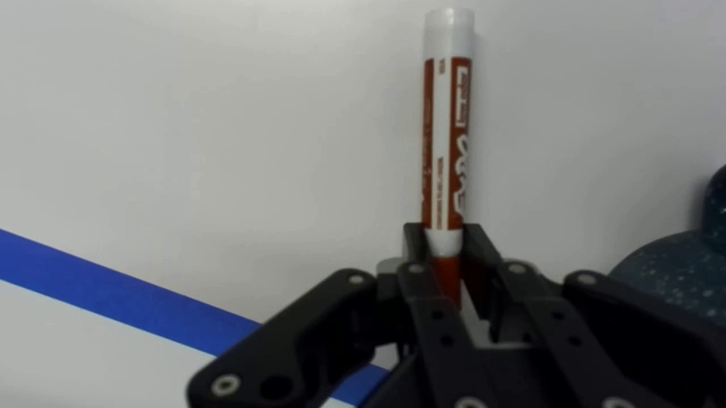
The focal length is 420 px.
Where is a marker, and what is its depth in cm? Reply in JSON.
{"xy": [446, 141], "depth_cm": 15.3}
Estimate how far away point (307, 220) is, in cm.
17.6
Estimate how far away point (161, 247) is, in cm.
18.0
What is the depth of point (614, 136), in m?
0.166
